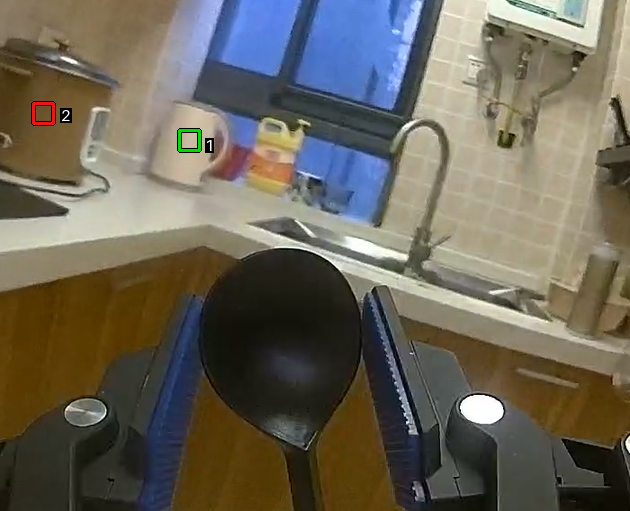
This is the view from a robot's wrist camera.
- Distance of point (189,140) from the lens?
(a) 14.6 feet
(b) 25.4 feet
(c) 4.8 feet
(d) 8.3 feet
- (c) 4.8 feet
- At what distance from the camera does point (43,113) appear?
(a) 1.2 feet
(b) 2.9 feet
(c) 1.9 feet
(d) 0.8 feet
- (b) 2.9 feet
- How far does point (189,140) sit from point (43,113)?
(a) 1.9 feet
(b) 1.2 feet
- (a) 1.9 feet
